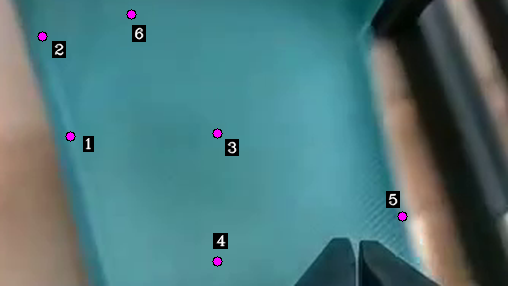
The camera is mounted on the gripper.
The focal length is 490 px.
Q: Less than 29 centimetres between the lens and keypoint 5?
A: yes
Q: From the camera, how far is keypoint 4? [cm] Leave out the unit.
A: 13.7
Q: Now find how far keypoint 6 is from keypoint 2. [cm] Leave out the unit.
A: 2.6
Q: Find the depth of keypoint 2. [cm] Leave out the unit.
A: 14.4
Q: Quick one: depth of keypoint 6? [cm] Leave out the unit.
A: 15.6
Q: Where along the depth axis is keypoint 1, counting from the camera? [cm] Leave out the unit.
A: 13.7
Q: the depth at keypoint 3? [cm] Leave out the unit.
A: 15.1
